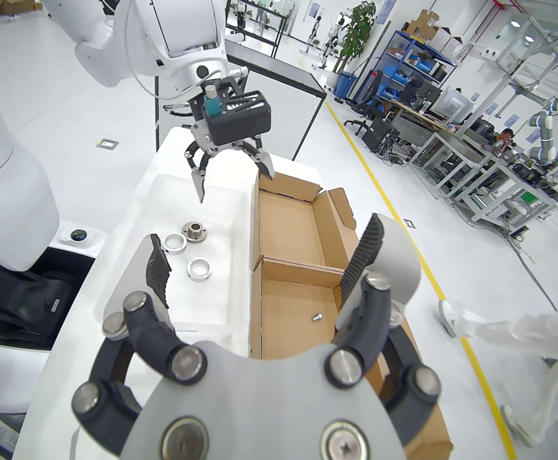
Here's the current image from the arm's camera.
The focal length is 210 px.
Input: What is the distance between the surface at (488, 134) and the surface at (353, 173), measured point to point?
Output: approximately 11.0 feet
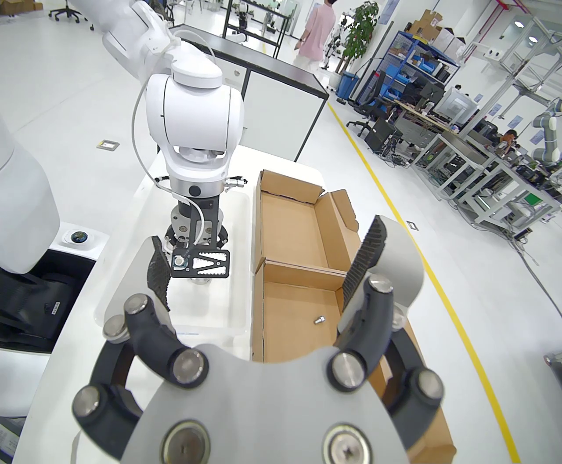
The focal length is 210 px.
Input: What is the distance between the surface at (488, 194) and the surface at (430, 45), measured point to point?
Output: approximately 10.0 feet
